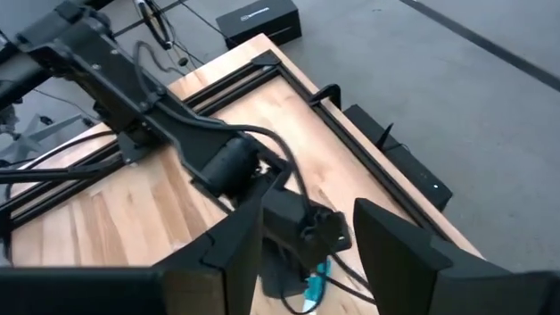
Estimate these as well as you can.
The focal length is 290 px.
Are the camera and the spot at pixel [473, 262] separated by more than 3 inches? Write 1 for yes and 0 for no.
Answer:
0
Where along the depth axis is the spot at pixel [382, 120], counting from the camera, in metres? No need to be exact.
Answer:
Somewhere near 1.64 metres.
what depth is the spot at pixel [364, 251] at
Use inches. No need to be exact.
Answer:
Somewhere near 4 inches.
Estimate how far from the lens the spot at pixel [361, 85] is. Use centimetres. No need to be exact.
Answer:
That's 180 centimetres.
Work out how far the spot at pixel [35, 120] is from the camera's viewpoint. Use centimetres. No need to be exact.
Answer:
About 193 centimetres from the camera.
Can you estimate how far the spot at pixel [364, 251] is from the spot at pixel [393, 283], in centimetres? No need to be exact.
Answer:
It comes to 2 centimetres.
